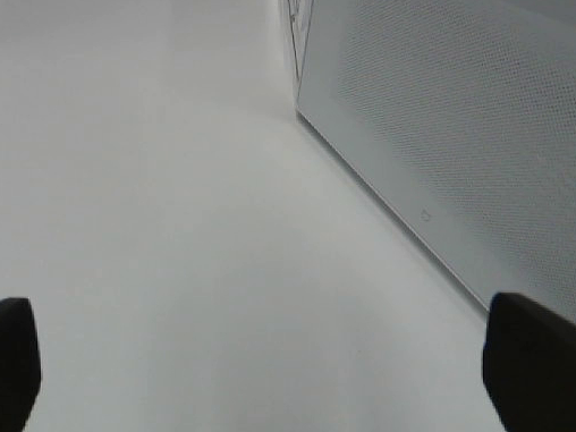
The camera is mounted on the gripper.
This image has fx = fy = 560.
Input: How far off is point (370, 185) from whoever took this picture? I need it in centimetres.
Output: 44.3 centimetres
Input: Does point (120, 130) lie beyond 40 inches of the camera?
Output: no
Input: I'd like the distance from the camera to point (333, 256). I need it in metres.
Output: 0.398 metres
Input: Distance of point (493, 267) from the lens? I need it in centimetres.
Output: 35.7 centimetres
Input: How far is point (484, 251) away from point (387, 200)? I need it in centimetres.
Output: 9.2 centimetres
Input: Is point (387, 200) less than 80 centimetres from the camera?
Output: yes
